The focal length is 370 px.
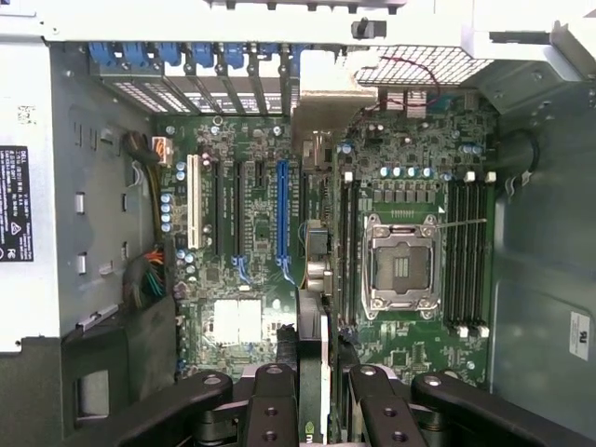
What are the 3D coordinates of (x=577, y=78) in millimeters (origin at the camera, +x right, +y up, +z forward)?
(167, 89, 216)

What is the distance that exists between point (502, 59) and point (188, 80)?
0.198 metres

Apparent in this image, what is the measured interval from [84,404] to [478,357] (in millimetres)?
345

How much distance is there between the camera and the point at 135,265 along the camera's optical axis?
0.955 ft

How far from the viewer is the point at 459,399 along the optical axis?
0.297 ft

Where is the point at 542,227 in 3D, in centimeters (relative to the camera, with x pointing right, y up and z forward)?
(19.7, 0.0, 29.2)

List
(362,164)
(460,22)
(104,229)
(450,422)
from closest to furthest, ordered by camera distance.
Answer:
(450,422)
(460,22)
(104,229)
(362,164)

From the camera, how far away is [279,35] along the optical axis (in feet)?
0.638

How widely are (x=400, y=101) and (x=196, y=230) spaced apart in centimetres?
21.6

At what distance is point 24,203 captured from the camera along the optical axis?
0.202m

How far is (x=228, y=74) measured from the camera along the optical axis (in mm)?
238

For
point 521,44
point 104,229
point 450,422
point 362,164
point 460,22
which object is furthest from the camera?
point 362,164

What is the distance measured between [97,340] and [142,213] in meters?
0.129

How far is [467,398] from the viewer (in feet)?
0.298

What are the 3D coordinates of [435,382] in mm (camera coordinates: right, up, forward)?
(38, -42, 99)

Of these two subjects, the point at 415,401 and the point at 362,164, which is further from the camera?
the point at 362,164

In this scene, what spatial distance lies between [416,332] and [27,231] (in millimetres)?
329

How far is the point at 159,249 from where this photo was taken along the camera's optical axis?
0.328m

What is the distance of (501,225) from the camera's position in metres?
0.348

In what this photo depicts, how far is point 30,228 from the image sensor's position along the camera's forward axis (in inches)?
7.98

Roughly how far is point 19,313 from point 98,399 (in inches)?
2.81

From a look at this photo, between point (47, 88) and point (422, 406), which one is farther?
point (47, 88)

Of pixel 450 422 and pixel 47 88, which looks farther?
pixel 47 88
